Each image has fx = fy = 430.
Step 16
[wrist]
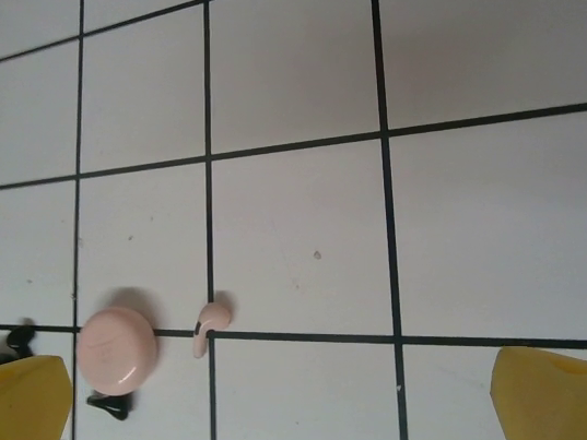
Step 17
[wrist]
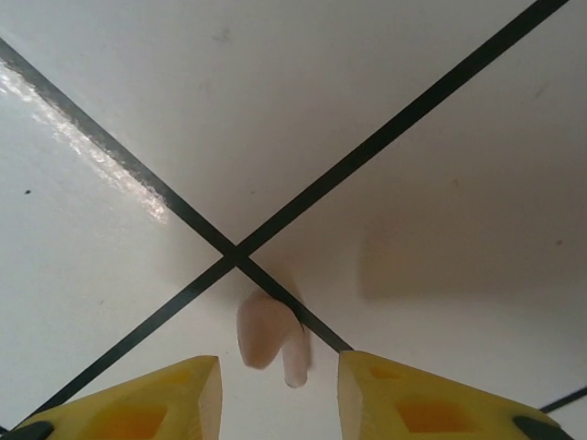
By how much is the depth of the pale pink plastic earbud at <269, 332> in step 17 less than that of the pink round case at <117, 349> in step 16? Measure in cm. 13.6 cm
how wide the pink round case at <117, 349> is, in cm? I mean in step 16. Approximately 4.8 cm
